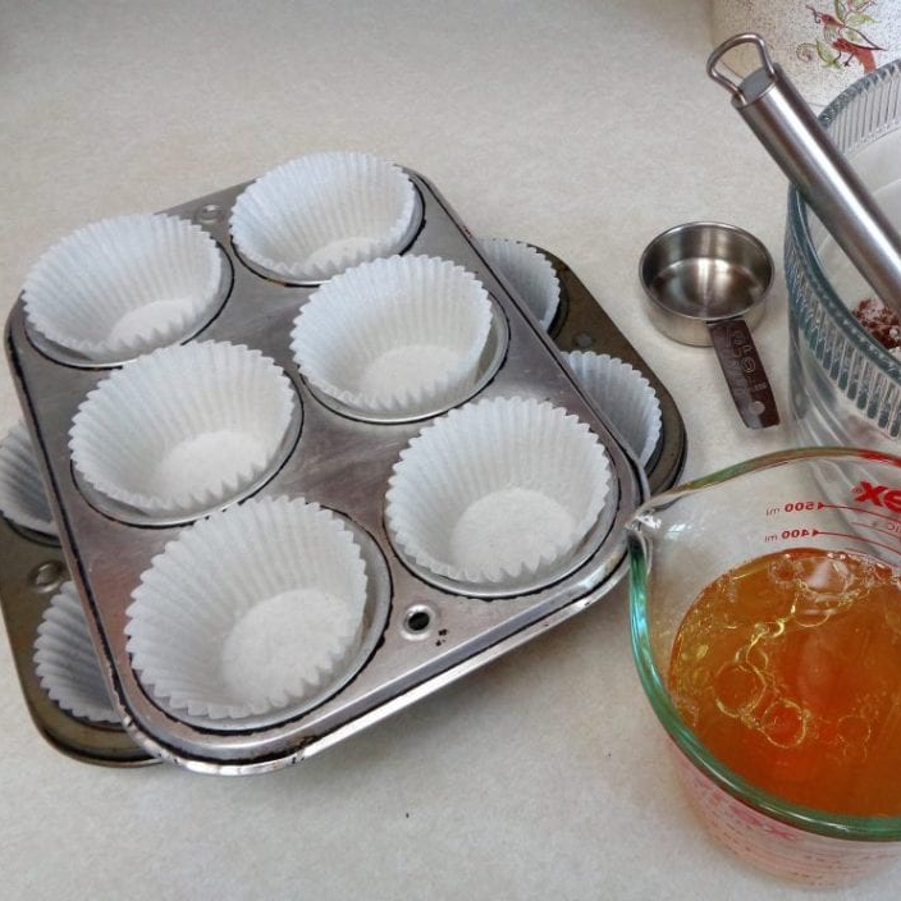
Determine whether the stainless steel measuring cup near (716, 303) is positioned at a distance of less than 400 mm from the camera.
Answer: no
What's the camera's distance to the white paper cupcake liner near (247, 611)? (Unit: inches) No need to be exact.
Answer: about 16 in
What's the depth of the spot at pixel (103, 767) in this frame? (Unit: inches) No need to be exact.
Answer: about 15 in
